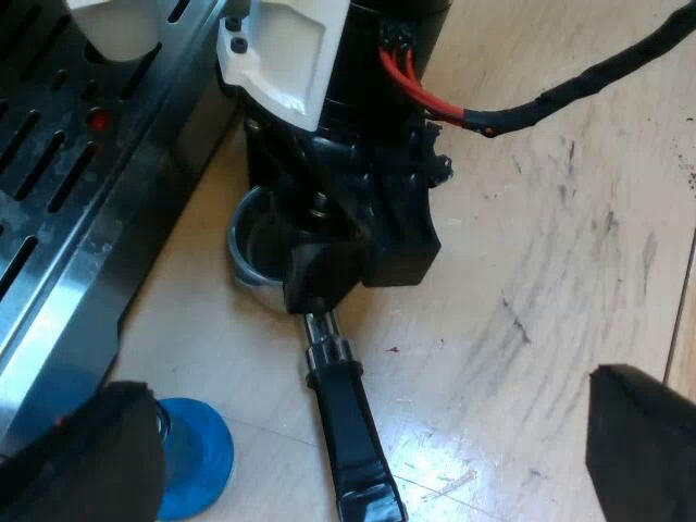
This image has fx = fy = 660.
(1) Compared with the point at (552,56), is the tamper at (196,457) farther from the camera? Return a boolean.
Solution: False
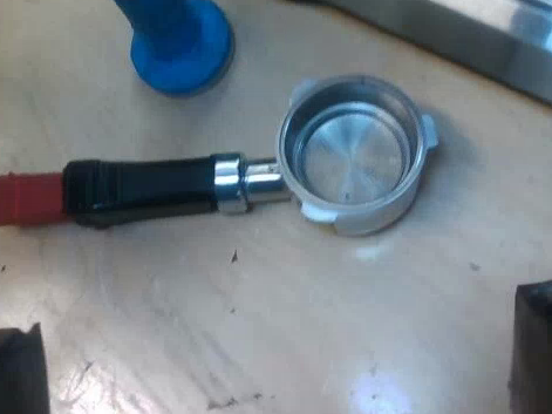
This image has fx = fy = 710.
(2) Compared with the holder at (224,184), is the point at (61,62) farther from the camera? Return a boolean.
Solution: True
